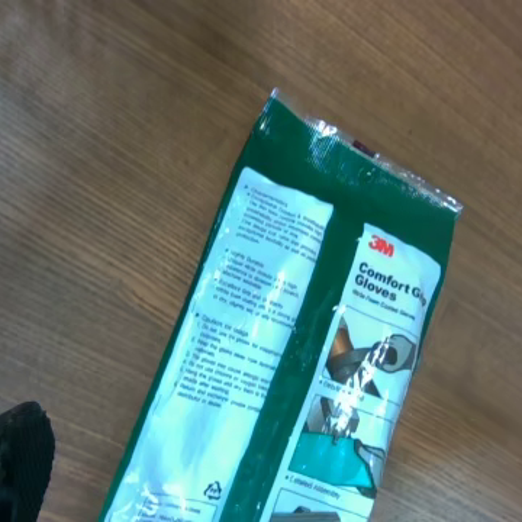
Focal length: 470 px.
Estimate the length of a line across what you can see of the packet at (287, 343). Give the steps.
Physical size: about 12.4 cm
Endpoints: (184, 304), (406, 389)
Size in the image = sqrt((406 - 184)^2 + (389 - 304)^2) = 238 px
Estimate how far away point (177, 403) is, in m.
0.212
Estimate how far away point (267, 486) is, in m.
0.220
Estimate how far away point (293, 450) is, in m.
0.225
